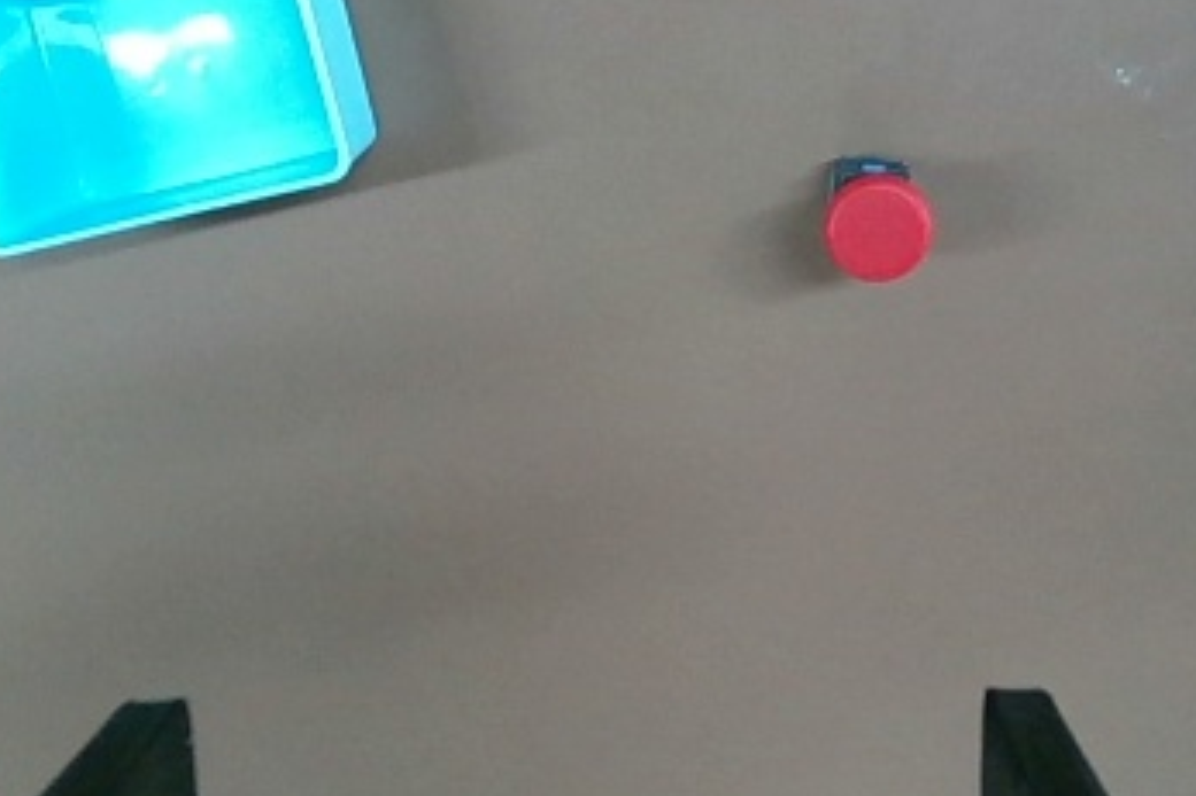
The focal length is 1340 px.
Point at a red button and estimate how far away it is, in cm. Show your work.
Pixel: (880, 225)
Edges: (825, 227), (932, 227)
Span in the image = 932 - 825 = 107 px
True span ≈ 3.8 cm
Distance from the camera = focal length × true span / span in the image = 1340 × 3.8 / 107 = 47.6 cm
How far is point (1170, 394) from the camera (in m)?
0.556
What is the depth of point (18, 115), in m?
0.526
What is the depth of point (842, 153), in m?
0.546
